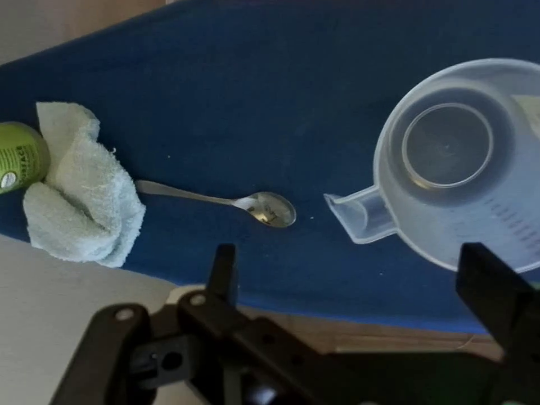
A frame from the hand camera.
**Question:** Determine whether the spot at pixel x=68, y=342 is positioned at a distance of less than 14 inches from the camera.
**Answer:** no

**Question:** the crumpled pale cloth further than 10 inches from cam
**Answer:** yes

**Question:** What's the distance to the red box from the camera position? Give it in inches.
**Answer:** I don't see any red box in this image.

